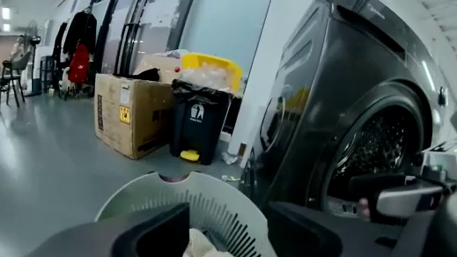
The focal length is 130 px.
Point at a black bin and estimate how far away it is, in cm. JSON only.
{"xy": [199, 123], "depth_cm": 82.6}
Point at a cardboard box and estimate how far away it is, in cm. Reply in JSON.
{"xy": [128, 113], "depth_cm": 62.2}
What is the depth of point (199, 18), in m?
1.177
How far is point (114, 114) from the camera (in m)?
0.653
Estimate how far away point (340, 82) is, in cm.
18.6
